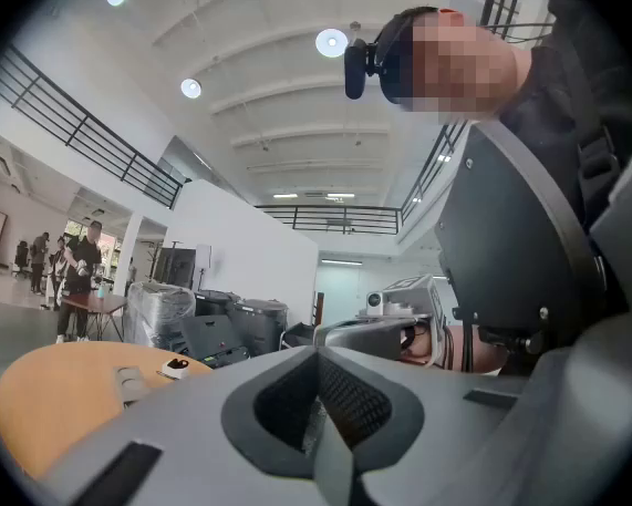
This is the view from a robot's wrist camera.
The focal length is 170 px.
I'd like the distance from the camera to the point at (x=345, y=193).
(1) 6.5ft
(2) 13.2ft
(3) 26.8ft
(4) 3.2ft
3
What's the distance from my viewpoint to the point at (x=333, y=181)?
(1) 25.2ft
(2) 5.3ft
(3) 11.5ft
1
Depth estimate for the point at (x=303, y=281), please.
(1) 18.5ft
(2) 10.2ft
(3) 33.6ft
2
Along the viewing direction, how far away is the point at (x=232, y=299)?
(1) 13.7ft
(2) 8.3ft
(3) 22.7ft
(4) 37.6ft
2
